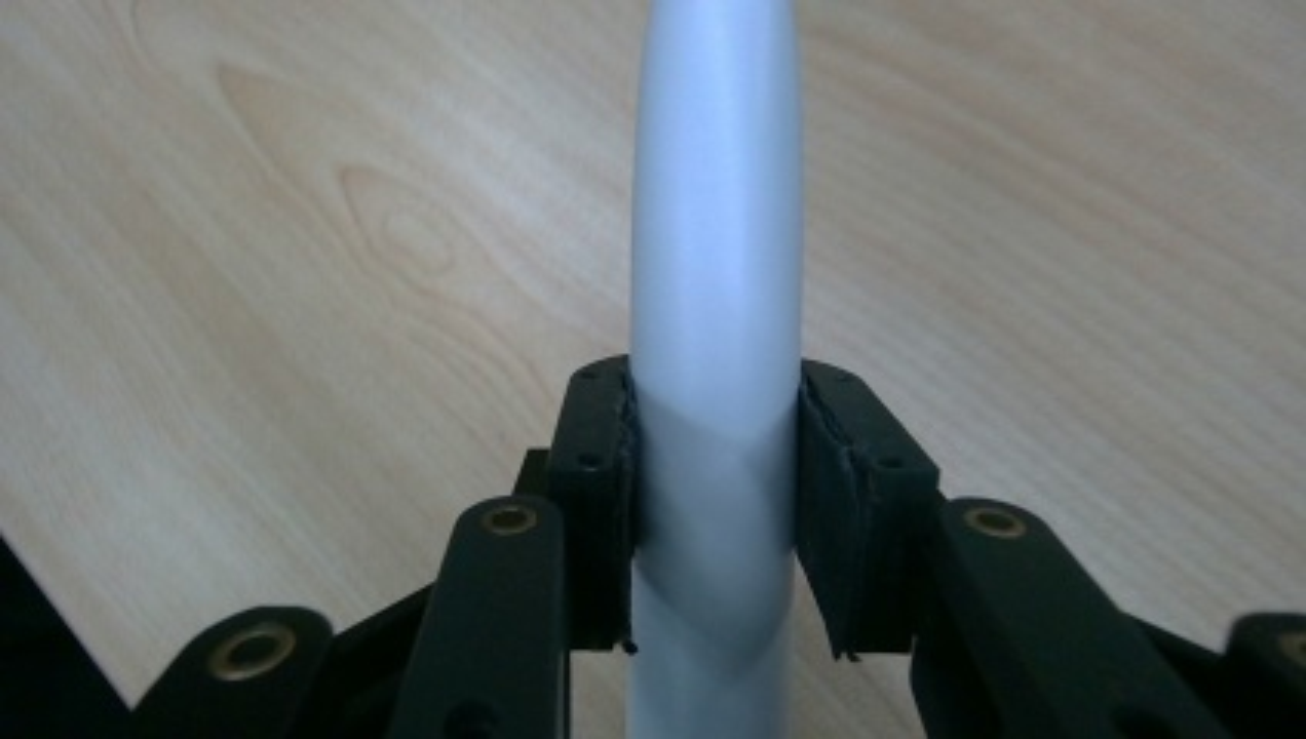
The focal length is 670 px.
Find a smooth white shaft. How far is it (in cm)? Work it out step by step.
Location: (719, 149)
Edges: (632, 368), (798, 370)
Span in the image = √((798 - 632)² + (370 - 368)²) = 166 px
Real span ≈ 2.3 cm
Distance from the camera = focal length · real span / span in the image = 670 · 2.3 / 166 = 9.3 cm
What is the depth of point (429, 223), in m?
0.18
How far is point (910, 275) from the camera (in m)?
0.16
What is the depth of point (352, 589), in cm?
16.1
